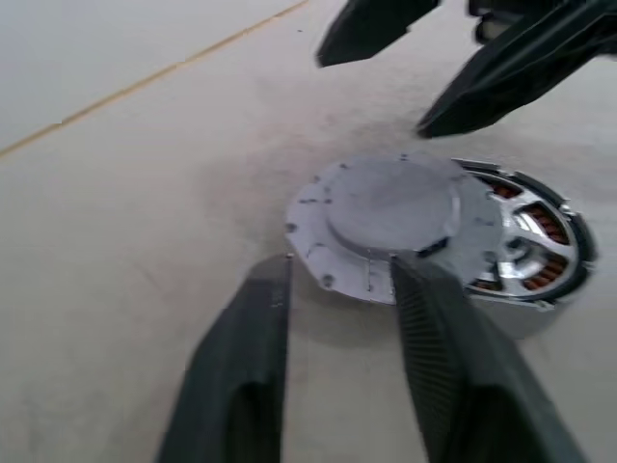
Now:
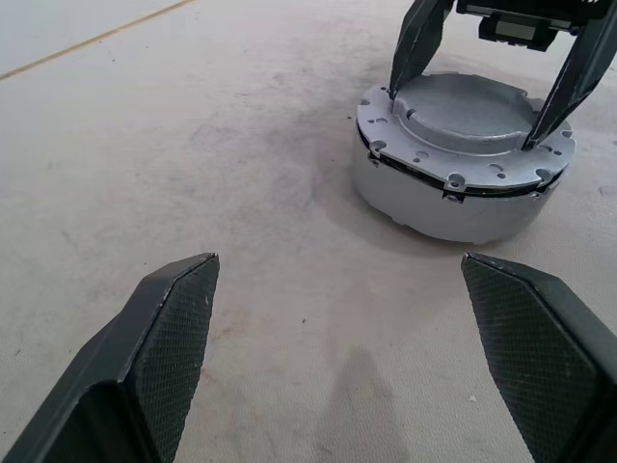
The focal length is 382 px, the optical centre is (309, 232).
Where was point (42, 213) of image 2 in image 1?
[124, 256]
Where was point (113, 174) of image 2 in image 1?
[183, 218]
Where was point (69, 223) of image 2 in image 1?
[149, 267]
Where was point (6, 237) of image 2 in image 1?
[95, 279]
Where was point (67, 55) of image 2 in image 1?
[131, 93]
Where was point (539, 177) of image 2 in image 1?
moved
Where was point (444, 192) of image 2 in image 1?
moved
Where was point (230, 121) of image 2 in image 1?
[286, 165]
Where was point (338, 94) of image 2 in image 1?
[386, 137]
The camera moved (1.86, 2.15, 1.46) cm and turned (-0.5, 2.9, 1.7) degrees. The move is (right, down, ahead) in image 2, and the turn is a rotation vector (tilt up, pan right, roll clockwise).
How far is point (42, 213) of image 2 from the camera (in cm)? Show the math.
In image 1: (124, 256)
Lens distortion: small
Without the rotation = (124, 256) rotated by (0.5, -2.9, -1.7) degrees = (100, 259)
Shift in x = 100 − 42 = 58 px
Pixels from centre = 100 − 309 = -209 px
Depth = (focal length × move right − pixels from centre × move ahead) / shift = (382 × 1.86 − (-209) × 1.46) / 58 = (710.52 − (-305.14)) / 58 = 1015.66 / 58 = 17.5 cm
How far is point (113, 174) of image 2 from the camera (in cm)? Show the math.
In image 1: (183, 218)
Lens distortion: small
Without the rotation = (183, 218) rotated by (0.5, -2.9, -1.7) degrees = (161, 218)
Shift in x = 161 − 113 = 48 px
Pixels from centre = 161 − 309 = -148 px
Depth = (focal length × move right − pixels from centre × move ahead) / shift = (382 × 1.86 − (-148) × 1.46) / 48 = (710.52 − (-216.08)) / 48 = 926.6 / 48 = 19.3 cm
